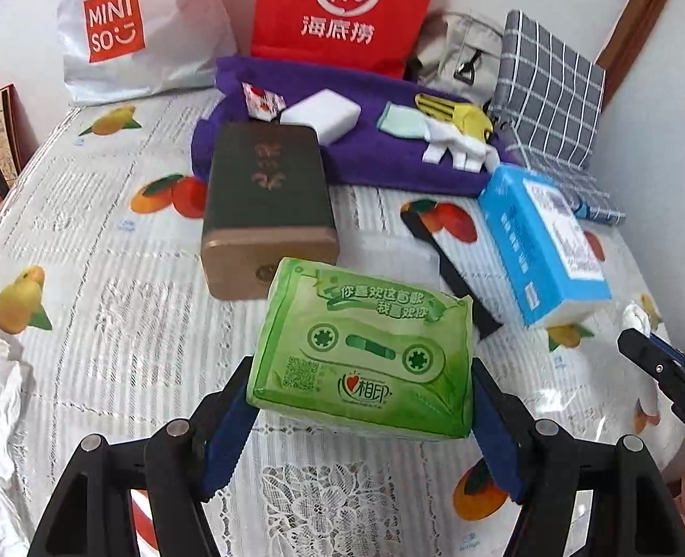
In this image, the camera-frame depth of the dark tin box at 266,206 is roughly 18.3 centimetres.
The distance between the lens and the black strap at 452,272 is 27.2 centimetres.
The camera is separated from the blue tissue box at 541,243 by 23.7 centimetres.
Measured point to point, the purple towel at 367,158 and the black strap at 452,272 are 12.6 centimetres apart.
